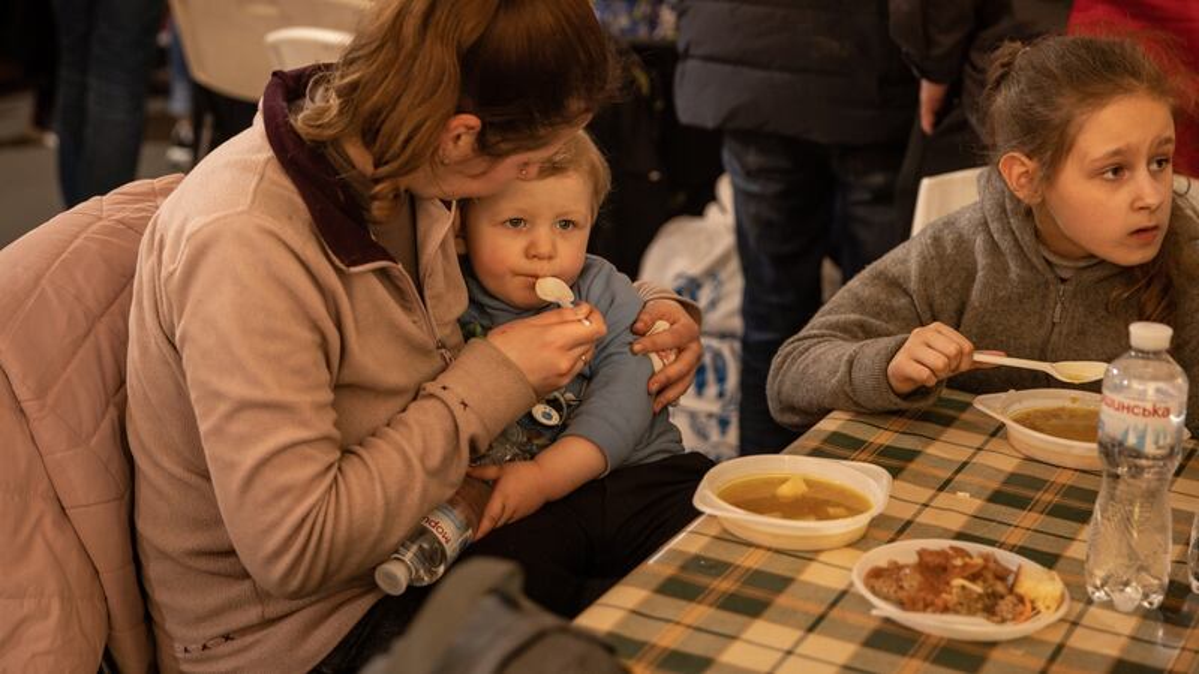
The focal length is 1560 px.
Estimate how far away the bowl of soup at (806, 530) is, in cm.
151.5
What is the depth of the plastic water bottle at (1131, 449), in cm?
136.2
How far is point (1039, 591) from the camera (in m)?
1.344
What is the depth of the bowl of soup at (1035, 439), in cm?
176.9
